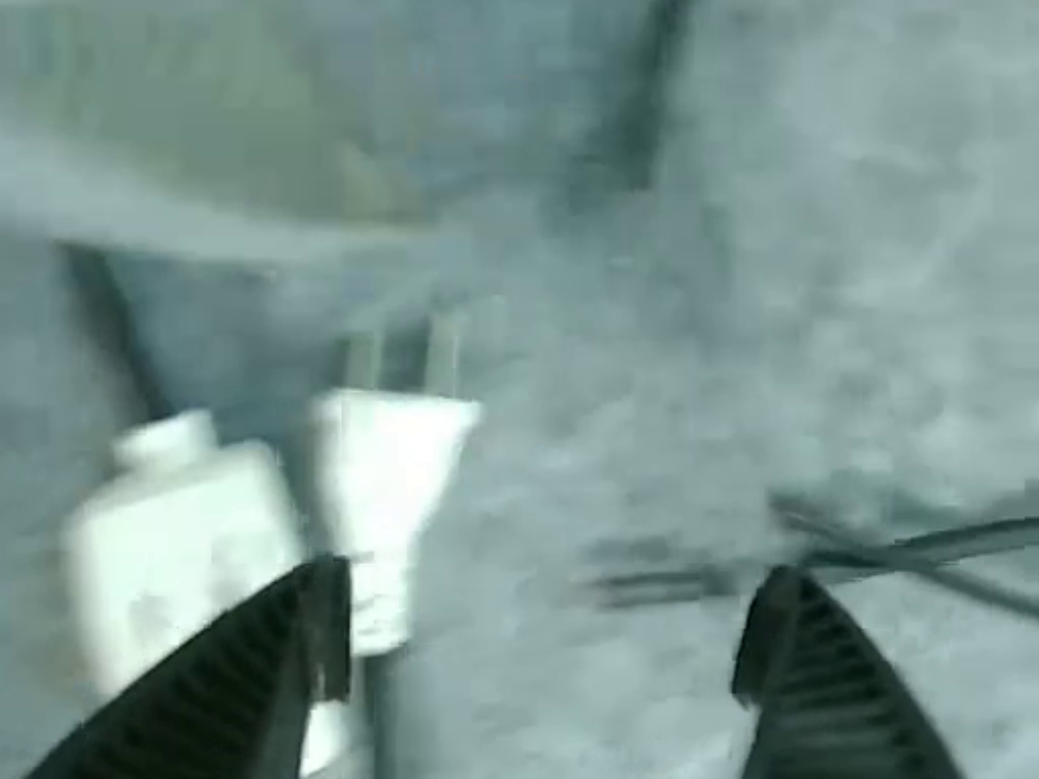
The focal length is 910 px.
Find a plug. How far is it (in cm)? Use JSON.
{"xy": [391, 448], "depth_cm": 14.5}
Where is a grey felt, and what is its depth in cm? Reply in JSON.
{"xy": [810, 316], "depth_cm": 14.8}
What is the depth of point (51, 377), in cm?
13.7
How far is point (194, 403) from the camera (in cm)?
14.0
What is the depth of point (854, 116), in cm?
14.1
